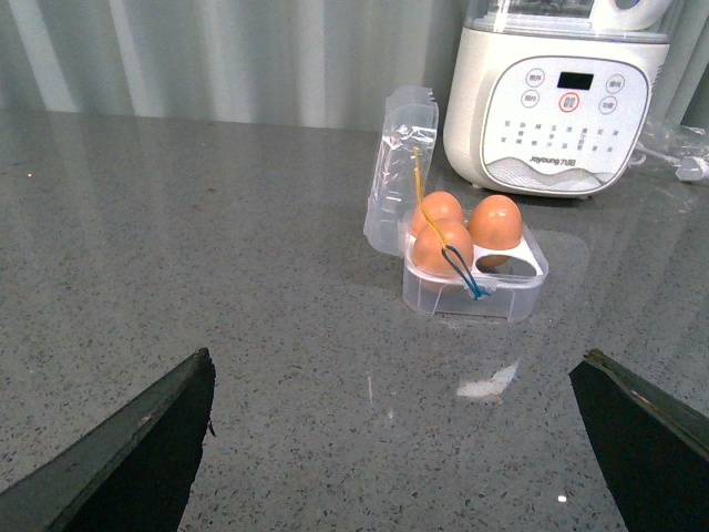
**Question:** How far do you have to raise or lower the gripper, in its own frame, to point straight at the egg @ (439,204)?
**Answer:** Down by 51 millimeters

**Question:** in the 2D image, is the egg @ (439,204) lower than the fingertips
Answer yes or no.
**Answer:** No

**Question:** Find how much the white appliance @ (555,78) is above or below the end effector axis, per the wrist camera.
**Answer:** Up by 21 millimeters

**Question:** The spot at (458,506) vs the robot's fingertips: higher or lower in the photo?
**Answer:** Lower

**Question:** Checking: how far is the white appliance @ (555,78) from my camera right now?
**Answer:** 414 millimeters

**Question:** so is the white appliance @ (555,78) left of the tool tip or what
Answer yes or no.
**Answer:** No

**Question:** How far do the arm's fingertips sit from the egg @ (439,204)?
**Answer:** 244 millimeters

